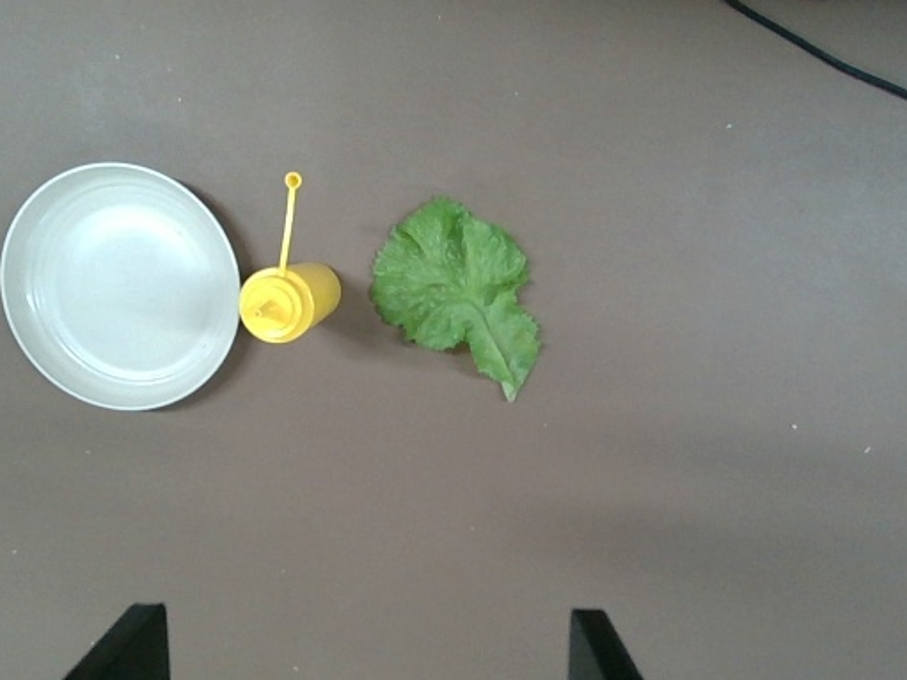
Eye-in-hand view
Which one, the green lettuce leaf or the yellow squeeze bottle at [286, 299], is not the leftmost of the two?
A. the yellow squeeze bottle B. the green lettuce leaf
B. the green lettuce leaf
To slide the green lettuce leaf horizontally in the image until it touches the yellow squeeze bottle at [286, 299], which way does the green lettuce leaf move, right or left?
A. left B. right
A. left
